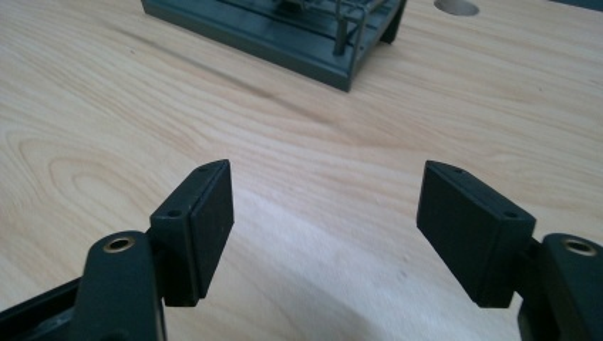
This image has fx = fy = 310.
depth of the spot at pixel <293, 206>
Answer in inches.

6.5 inches

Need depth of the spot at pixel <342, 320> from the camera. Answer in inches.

5.1 inches

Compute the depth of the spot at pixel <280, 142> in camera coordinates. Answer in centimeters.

19.6 centimeters

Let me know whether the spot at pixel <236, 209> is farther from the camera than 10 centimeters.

yes

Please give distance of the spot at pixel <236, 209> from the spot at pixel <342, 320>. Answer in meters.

0.074 meters

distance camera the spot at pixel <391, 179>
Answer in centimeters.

18.0 centimeters

